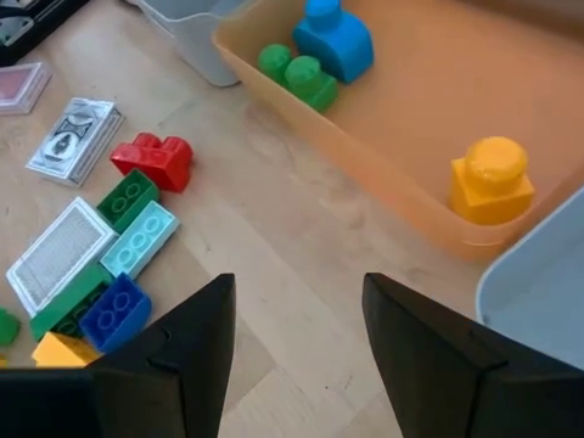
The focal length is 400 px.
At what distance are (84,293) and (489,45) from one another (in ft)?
1.138

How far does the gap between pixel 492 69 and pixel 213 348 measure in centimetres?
29.6

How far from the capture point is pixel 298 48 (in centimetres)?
33.6

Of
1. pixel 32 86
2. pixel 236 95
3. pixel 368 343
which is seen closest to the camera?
pixel 368 343

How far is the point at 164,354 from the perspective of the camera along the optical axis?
6.0 centimetres

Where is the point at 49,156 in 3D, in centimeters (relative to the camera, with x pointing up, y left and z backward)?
(6.1, 23.8, -36.5)

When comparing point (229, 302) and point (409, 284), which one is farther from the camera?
point (409, 284)

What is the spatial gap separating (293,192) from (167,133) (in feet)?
0.494

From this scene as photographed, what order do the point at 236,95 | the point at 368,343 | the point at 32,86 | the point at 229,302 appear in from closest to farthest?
the point at 229,302 < the point at 368,343 < the point at 236,95 < the point at 32,86

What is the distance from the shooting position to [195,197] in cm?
31.6

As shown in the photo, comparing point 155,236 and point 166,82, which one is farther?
point 166,82

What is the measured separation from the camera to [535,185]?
24.3 cm

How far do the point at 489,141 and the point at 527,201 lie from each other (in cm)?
3.6

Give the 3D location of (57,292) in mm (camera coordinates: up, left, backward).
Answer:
(-57, 181, -287)

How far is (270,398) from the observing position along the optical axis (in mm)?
230

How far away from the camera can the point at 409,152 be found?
279 mm

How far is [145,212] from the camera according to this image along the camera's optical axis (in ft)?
1.002

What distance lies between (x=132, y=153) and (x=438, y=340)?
300 millimetres

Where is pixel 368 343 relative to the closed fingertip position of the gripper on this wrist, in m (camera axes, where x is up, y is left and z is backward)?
(-0.053, -0.042, -0.120)

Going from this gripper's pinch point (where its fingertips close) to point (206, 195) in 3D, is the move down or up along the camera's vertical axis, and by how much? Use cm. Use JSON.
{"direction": "up", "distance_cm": 3.8}

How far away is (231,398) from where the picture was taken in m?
0.236

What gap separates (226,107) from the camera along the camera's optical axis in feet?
1.159

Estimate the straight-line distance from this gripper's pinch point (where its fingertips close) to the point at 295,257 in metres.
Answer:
0.158

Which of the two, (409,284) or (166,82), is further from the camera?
(166,82)

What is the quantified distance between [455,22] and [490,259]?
0.202m

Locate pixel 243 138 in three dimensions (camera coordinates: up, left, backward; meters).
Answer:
(0.068, 0.041, -0.330)

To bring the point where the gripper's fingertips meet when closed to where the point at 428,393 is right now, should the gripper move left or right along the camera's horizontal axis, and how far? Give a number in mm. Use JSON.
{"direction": "right", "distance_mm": 23}
